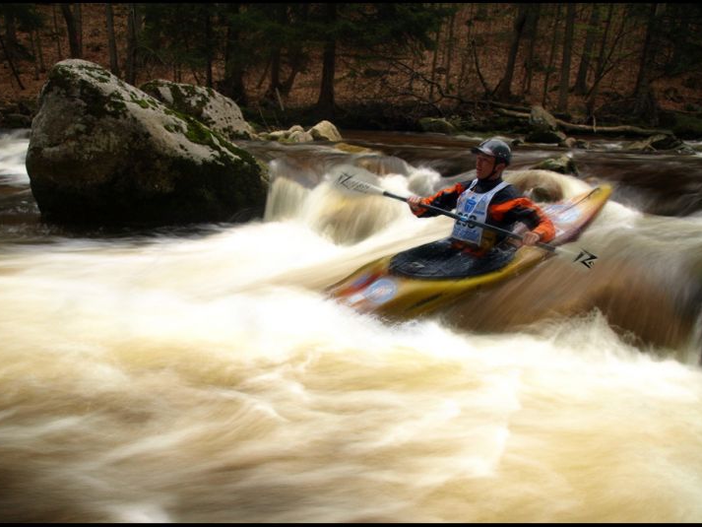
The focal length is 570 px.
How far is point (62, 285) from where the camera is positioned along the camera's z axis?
18.4 ft

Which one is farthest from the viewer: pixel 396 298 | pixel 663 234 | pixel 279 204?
pixel 279 204

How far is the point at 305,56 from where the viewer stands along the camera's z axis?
18.4m

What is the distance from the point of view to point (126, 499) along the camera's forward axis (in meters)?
2.58

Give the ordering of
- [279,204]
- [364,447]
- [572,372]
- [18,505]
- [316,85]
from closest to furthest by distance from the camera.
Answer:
[18,505] < [364,447] < [572,372] < [279,204] < [316,85]

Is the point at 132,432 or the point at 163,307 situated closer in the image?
the point at 132,432

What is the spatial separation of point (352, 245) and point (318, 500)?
5104 millimetres

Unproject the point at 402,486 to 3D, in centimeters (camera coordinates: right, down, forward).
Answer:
(25, 109, 279)

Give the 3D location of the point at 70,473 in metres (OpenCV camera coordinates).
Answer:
(-1.38, 1.03, 2.75)

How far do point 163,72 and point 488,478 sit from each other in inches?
1000

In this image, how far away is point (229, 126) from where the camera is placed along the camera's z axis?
40.6 ft

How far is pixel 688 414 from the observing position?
11.5 feet

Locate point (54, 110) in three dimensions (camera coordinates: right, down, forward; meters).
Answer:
(-3.69, -1.90, 6.98)

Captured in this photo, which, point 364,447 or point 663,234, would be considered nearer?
point 364,447

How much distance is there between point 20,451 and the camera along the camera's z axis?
2884mm

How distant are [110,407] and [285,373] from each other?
1.13 m

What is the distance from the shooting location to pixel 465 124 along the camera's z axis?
1784 centimetres

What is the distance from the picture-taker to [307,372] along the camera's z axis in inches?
156

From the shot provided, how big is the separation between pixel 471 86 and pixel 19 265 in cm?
2252

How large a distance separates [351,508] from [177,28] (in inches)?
756

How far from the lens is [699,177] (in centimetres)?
770

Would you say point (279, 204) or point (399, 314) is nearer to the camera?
point (399, 314)

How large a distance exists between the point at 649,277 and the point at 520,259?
1001mm
